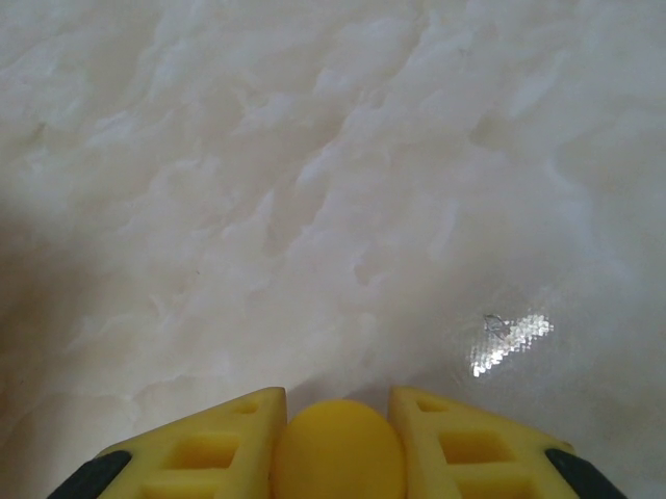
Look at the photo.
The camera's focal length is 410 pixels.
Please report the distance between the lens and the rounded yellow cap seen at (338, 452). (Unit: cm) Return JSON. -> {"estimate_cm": 7.7}
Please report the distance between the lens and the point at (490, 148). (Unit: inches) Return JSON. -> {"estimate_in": 4.8}
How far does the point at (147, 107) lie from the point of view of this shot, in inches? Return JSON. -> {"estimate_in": 6.0}
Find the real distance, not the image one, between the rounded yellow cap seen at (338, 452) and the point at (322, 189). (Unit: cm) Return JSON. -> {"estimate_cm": 7.6}
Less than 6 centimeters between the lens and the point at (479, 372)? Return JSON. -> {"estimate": false}
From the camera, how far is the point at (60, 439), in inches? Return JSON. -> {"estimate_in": 4.5}
